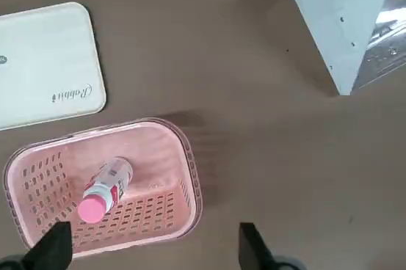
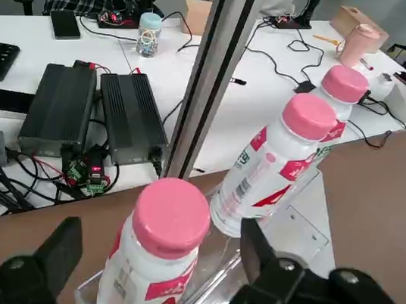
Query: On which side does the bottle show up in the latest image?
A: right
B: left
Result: A: right
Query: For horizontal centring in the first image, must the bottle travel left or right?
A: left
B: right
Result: B: right
